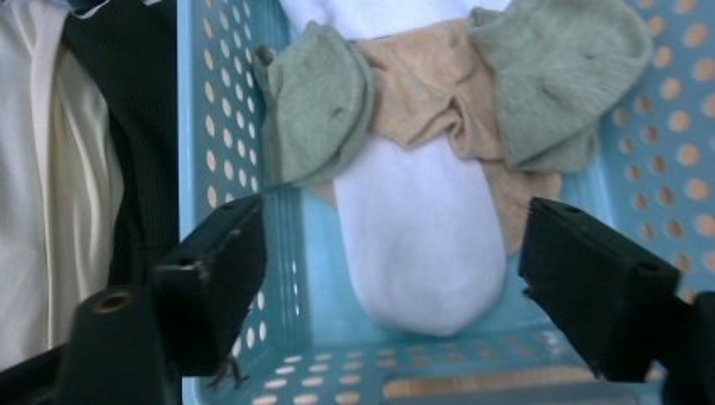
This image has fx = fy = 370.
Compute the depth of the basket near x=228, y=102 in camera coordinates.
172mm
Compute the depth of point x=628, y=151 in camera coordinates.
186mm
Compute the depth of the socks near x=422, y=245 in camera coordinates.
182mm
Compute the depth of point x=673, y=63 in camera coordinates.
156mm
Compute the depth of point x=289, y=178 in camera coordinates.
194mm
